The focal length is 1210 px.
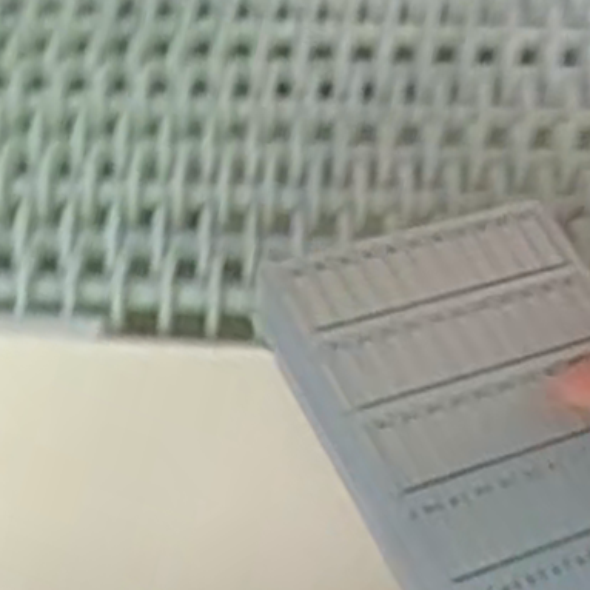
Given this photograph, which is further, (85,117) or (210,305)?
(85,117)

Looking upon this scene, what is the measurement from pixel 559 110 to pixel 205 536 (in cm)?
32.5

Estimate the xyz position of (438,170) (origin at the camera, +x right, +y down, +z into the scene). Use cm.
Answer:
(7.7, -6.8, 68.0)

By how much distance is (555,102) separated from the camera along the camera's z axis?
0.709m

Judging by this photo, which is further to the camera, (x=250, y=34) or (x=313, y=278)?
(x=250, y=34)

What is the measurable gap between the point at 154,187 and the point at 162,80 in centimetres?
9.0

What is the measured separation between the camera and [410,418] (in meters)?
0.409

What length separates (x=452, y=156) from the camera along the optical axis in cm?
67.9

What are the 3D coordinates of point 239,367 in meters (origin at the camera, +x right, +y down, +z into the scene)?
(-0.027, 0.036, 0.595)

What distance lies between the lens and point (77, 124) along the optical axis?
682mm

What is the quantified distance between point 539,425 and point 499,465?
22mm

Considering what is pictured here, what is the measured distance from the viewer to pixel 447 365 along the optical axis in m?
0.425

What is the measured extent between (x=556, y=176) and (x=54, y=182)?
0.893 feet

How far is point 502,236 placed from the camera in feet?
1.540

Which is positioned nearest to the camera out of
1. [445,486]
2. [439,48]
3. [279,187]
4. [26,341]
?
[445,486]

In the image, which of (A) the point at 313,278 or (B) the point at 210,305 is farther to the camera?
(B) the point at 210,305

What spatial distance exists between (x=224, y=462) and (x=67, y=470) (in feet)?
0.326

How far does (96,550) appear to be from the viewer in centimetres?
76.8

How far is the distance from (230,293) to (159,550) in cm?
22.3

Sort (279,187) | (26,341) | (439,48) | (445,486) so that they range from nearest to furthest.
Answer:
1. (445,486)
2. (26,341)
3. (279,187)
4. (439,48)

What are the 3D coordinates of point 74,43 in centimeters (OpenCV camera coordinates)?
(-13.5, -15.3, 74.0)

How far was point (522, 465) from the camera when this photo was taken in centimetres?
41.3

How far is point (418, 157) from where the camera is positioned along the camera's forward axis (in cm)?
68.5
